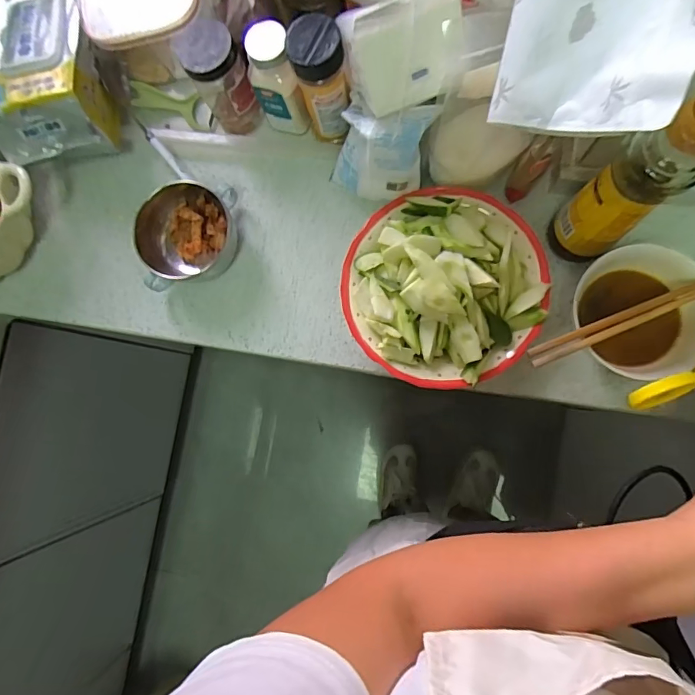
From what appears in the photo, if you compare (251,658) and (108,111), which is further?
(108,111)

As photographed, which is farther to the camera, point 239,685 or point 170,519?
point 170,519

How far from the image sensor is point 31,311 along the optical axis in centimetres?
57.5

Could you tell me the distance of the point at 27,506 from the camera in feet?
2.54

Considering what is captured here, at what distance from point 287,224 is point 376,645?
435mm

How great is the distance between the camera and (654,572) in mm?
282

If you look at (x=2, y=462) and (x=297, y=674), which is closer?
(x=297, y=674)

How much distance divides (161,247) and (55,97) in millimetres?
179

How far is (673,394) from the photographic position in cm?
37.9

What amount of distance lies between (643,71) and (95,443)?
1.05 metres

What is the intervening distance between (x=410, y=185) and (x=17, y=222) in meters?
0.45

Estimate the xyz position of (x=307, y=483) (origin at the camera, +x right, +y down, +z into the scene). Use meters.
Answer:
(-0.114, 0.388, 1.317)

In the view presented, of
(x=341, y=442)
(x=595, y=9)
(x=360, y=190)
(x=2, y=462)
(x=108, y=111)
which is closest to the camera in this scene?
(x=595, y=9)

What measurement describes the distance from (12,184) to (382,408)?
104.5 centimetres

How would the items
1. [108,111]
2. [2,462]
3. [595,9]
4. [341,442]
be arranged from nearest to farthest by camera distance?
[595,9]
[108,111]
[2,462]
[341,442]

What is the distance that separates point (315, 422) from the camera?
1.31 metres

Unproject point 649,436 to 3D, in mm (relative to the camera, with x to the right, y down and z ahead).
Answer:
(467, 138, 712)

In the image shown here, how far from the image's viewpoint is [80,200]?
0.58 metres

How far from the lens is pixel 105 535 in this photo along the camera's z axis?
101.4 centimetres

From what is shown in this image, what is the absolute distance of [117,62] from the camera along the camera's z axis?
1.810 feet

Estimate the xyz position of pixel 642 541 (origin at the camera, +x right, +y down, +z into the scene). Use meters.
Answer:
(0.188, 0.124, 0.293)

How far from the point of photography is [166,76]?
0.58m

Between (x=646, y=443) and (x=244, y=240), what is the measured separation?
67.2 centimetres
